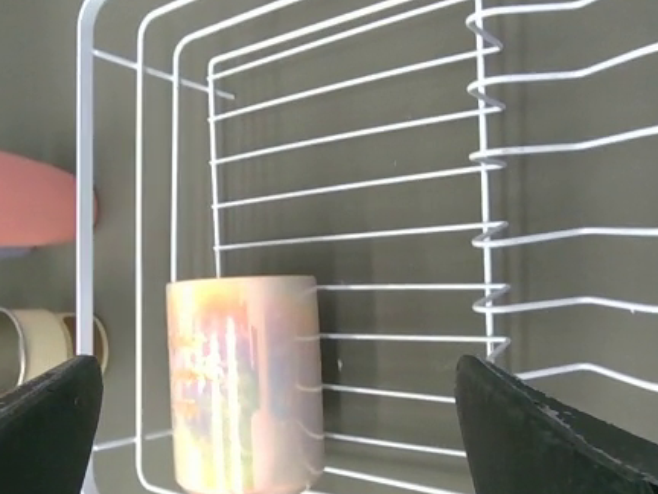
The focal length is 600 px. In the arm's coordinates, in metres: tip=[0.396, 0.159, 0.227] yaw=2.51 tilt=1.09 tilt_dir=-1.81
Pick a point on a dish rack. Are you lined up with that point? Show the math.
Dish rack: pixel (351, 118)
Spot straight below the gripper: (511, 354)
Error right in the picture ≈ -0.093 m
Error up in the picture ≈ 0.148 m
Picture right, in the arm's axes = (cos(yaw), sin(yaw)) = (cos(2.51), sin(2.51)) = (-0.807, 0.590)
Picture up, in the arm's axes = (-sin(yaw), cos(yaw)) = (-0.590, -0.807)
Move = error right × picture right + error up × picture up = -0.093 × (-0.807, 0.590) + 0.148 × (-0.590, -0.807) = (-0.012, -0.174) m
Goal = tip + move = (0.396, 0.159) + (-0.012, -0.174) = (0.384, -0.015) m
Length of the move = √((-0.012)² + (-0.174)²) = 0.174 m
Lined up (within 0.02 m)? 0.174 ≥ 0.02, so no
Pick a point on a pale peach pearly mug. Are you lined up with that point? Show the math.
Pale peach pearly mug: pixel (242, 334)
Spot straight below the gripper: (511, 354)
Error right in the picture ≈ -0.104 m
Error up in the picture ≈ 0.010 m
Picture right, in the arm's axes = (cos(yaw), sin(yaw)) = (cos(2.51), sin(2.51)) = (-0.807, 0.590)
Picture up, in the arm's axes = (-sin(yaw), cos(yaw)) = (-0.590, -0.807)
Move = error right × picture right + error up × picture up = -0.104 × (-0.807, 0.590) + 0.010 × (-0.590, -0.807) = (0.078, -0.069) m
Goal = tip + move = (0.396, 0.159) + (0.078, -0.069) = (0.474, 0.090) m
Length of the move = √(0.078² + (-0.069)²) = 0.104 m
Lined up (within 0.02 m)? 0.104 ≥ 0.02, so no
